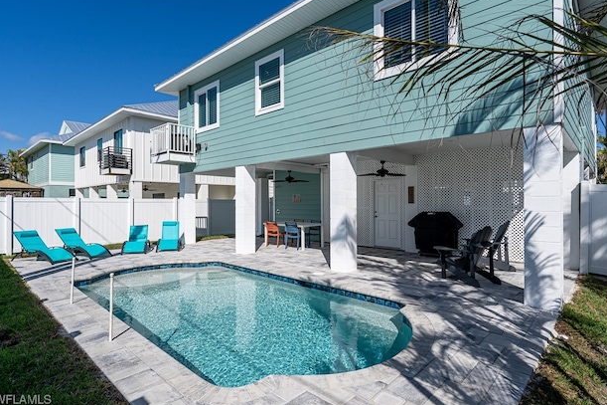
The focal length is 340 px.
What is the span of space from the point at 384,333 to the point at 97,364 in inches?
143

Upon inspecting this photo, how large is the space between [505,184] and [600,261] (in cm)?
259

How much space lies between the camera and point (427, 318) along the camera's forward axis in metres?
4.66

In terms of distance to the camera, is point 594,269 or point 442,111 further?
point 594,269

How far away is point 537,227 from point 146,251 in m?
10.3

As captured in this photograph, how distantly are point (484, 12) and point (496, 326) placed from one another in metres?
4.98

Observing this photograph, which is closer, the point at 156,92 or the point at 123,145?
the point at 156,92

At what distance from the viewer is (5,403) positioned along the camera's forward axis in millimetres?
2796

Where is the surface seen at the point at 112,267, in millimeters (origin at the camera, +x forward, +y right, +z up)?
(8652, -4920, -1663)

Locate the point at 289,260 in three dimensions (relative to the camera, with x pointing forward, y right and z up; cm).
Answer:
(934, -38, -160)

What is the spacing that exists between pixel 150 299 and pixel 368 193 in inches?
309

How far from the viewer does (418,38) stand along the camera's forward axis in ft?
21.2

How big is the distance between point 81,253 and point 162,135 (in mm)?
4554

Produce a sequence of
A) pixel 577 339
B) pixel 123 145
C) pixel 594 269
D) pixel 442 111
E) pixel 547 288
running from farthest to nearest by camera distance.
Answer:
pixel 123 145
pixel 594 269
pixel 442 111
pixel 547 288
pixel 577 339

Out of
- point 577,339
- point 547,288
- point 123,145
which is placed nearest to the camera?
point 577,339

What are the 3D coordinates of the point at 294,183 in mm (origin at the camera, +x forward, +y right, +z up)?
(14311, -379, 809)

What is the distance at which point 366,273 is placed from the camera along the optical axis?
7631 millimetres

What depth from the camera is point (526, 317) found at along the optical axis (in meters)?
4.73

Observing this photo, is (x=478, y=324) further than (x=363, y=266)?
No

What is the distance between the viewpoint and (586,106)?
7.83 m

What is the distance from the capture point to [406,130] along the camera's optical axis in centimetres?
651

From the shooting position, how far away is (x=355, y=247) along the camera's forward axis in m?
7.84

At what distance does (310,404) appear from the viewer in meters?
2.75
